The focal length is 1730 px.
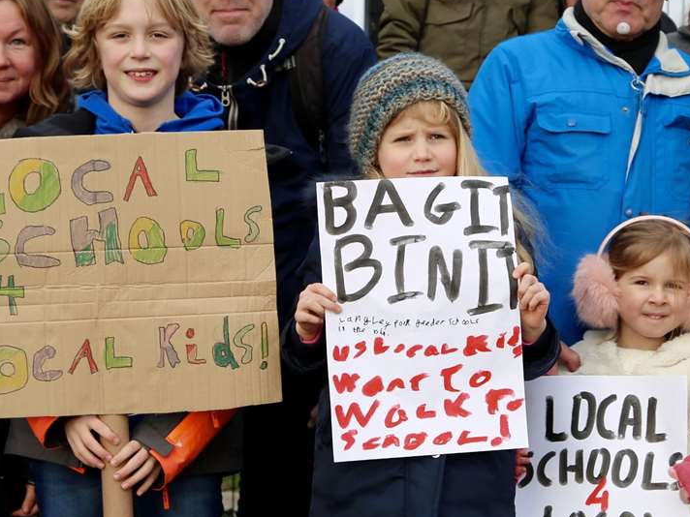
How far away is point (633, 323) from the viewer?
4456mm

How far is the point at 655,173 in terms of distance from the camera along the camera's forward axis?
4.75m

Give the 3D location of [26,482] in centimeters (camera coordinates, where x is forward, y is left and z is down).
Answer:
(464, 84, 59)

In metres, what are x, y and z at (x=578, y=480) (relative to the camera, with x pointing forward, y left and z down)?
(4.41, -0.60, 0.57)

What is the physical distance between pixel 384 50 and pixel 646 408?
2.79 meters

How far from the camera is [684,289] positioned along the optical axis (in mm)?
4424

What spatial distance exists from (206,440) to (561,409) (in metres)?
0.91

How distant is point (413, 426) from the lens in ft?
13.6

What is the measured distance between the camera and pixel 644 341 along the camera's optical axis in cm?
448

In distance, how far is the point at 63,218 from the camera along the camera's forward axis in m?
4.35

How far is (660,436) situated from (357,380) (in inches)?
31.8

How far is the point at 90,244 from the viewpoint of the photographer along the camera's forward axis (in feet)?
14.3

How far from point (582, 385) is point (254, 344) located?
2.76ft

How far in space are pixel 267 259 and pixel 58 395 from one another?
0.61 metres

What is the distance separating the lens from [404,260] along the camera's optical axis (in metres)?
4.14

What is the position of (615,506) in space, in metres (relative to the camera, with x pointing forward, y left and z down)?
(4.37, -0.69, 0.63)

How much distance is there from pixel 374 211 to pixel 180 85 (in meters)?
0.89

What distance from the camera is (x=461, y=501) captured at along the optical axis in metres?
4.14
